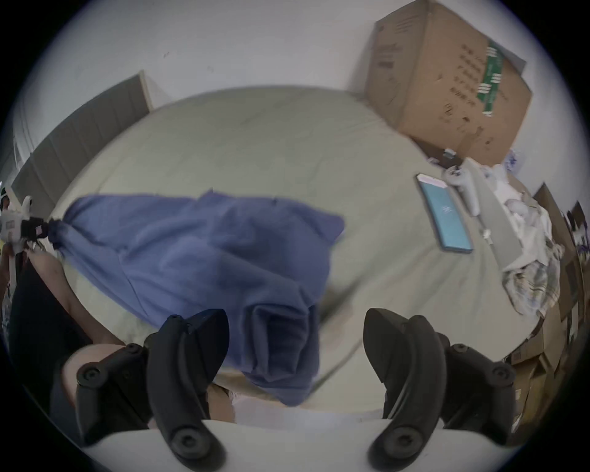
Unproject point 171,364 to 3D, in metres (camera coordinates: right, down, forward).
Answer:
(-0.055, 0.057, 0.050)

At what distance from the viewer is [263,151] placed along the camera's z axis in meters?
0.281

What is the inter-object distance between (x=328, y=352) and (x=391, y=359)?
0.065 m

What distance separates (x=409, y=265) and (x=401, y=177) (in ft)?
0.598

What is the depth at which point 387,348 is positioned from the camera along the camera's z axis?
0.084 m

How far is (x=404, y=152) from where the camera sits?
1.091 ft

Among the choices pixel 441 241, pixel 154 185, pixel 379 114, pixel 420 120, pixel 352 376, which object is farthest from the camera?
pixel 379 114

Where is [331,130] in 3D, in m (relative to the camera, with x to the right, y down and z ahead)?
(0.084, -0.242, 0.348)

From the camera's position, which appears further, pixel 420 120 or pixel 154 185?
pixel 420 120

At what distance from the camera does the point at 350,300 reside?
0.506ft

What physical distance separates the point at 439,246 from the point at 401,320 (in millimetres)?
176

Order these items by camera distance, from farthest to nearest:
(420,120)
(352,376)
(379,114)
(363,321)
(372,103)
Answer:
1. (372,103)
2. (379,114)
3. (420,120)
4. (363,321)
5. (352,376)

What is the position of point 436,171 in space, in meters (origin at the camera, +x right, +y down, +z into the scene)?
(0.337, -0.155, 0.307)

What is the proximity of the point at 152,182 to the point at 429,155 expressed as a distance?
64.6cm

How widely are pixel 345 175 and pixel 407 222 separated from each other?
0.117m

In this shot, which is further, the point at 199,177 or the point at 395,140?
the point at 395,140

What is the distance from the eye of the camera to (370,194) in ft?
0.776

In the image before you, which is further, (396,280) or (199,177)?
(199,177)

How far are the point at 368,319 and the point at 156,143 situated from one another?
1.971 feet

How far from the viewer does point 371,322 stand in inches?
4.55

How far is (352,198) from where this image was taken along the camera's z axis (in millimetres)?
229

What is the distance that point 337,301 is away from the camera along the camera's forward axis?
0.154 meters

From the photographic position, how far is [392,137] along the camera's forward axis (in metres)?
0.376
